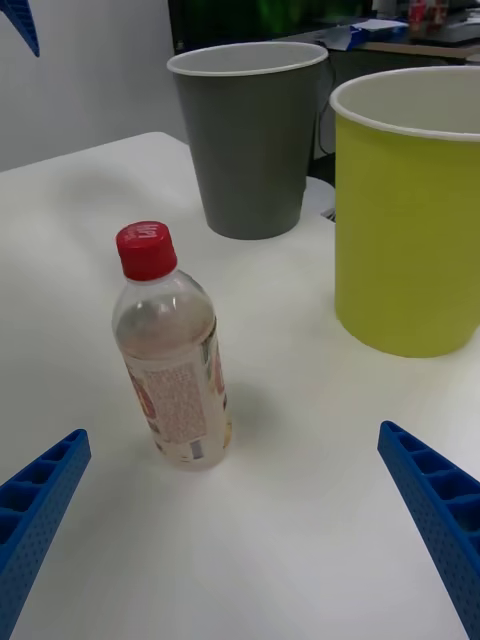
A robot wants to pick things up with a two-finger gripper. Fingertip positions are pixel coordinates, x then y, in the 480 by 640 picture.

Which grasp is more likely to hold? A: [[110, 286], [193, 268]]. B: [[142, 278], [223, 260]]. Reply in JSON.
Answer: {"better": "A", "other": "finger_hits_object"}

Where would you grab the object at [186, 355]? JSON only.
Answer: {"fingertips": [[95, 285], [211, 272]]}

